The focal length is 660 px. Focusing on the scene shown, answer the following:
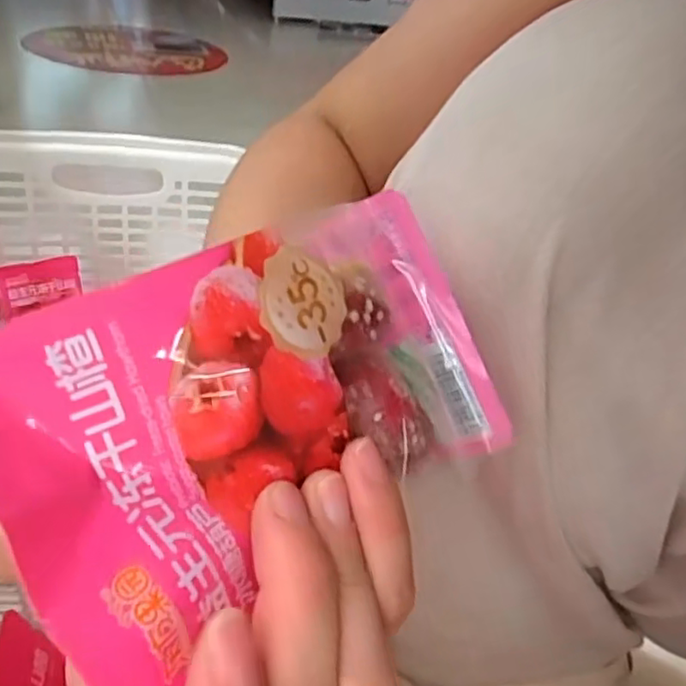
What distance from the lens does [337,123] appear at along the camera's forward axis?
0.31 m

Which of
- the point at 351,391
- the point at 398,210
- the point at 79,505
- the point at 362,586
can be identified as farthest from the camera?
the point at 398,210

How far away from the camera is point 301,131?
316 millimetres

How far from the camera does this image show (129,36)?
1.82 metres

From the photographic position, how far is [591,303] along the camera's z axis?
0.632ft

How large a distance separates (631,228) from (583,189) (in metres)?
0.02

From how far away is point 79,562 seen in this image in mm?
110

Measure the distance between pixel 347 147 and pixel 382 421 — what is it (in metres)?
0.18

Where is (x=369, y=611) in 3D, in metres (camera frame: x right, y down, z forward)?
(0.005, 0.057, 0.139)

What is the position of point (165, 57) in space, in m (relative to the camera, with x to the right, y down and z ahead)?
(-0.458, -0.726, 1.703)

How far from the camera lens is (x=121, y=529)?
0.12 metres

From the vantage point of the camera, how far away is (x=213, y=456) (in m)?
0.14

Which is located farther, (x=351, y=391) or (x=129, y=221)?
(x=129, y=221)

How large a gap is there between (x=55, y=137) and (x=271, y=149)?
0.41 m

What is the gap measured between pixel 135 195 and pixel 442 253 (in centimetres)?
53.0

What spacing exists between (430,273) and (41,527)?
124 millimetres

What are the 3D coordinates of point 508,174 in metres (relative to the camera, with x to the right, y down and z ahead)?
(0.045, -0.046, 0.193)

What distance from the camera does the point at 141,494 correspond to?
12.7 cm

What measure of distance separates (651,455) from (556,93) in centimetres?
11.5

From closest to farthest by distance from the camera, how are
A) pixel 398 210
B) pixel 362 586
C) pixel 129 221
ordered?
pixel 362 586 → pixel 398 210 → pixel 129 221

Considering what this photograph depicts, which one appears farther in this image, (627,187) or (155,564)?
(627,187)

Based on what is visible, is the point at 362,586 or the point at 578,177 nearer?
the point at 362,586

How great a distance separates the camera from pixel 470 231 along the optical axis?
0.20 m
